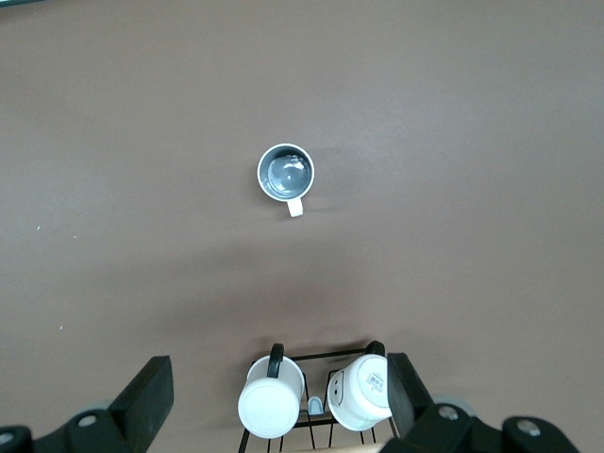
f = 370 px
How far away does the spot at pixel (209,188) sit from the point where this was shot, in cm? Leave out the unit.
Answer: 62.3
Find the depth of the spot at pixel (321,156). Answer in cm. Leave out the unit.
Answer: 61.1
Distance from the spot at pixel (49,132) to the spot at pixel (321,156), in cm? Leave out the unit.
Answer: 46.9
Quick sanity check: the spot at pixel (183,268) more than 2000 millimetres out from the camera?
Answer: nope
